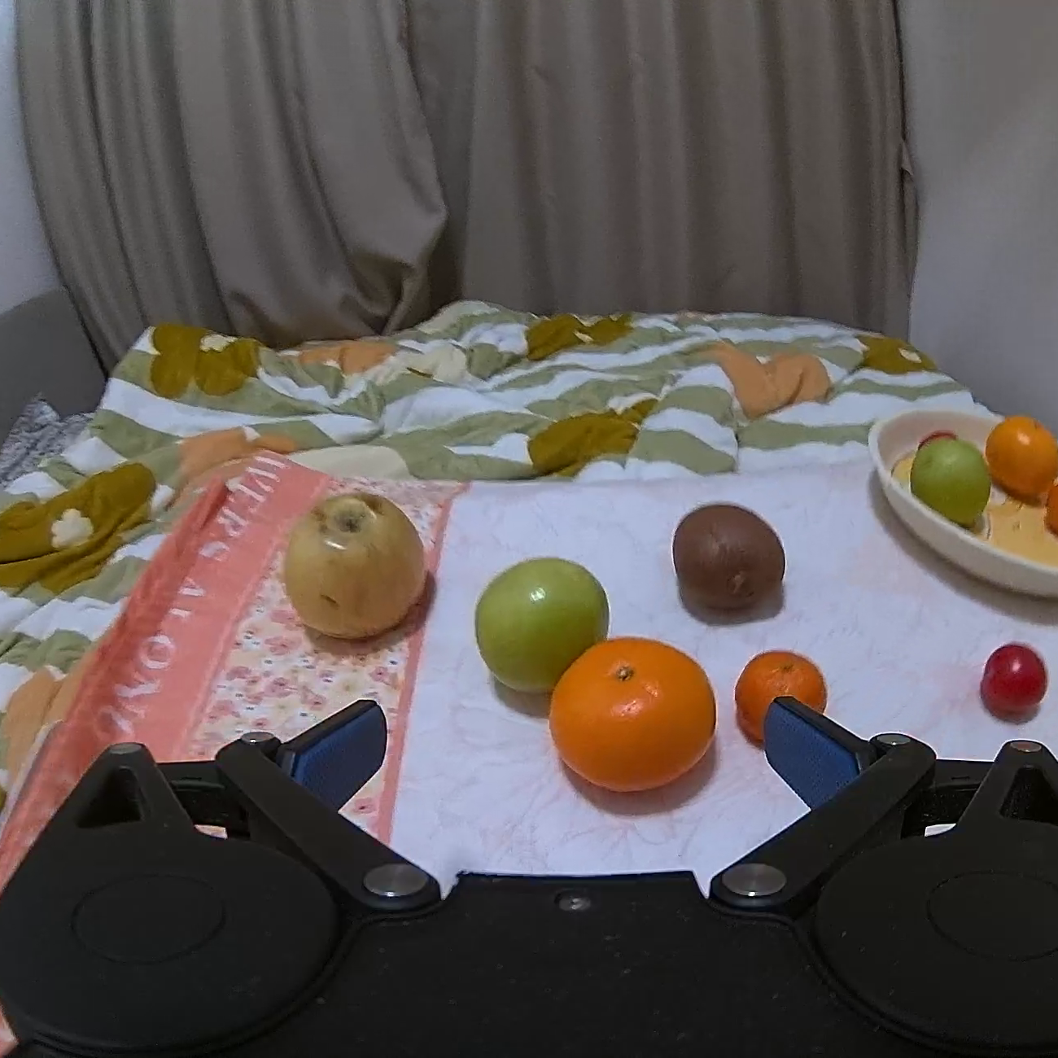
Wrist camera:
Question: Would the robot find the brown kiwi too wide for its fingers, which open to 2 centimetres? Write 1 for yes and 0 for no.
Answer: 1

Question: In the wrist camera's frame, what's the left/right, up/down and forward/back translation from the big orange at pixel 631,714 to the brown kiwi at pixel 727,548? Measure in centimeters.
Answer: right: 5, up: 6, forward: 7

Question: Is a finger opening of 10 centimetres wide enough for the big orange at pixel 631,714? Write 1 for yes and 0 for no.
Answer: 1

